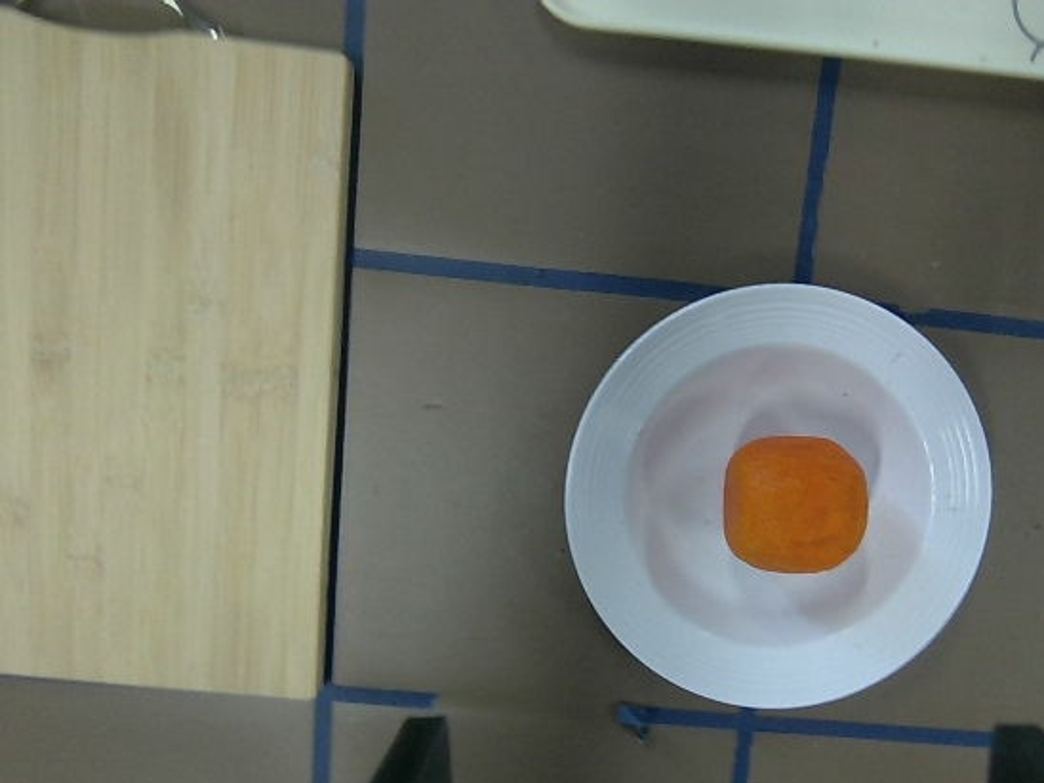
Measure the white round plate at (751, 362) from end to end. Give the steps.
True size ≈ 23.0 cm
Opposite edges: (778, 284), (778, 707)
Size in pixels = 707 - 284 = 423 px
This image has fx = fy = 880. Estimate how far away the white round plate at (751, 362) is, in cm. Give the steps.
Distance from the camera = focal length · true size / size in pixels = 880 · 23.0 / 423 = 47.8 cm
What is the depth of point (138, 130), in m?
0.442
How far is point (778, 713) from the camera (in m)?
0.521
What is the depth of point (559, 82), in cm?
45.4
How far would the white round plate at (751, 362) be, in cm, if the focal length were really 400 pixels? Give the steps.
Distance from the camera = focal length · true size / size in pixels = 400 · 23.0 / 423 = 21.7 cm
